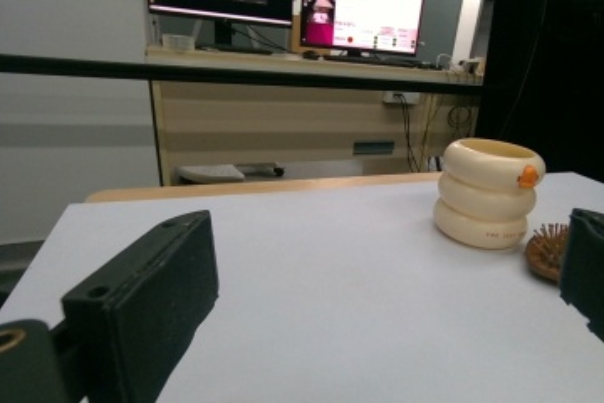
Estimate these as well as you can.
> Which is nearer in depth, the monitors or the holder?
holder
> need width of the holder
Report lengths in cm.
9.7
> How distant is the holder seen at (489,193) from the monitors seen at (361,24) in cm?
167.1
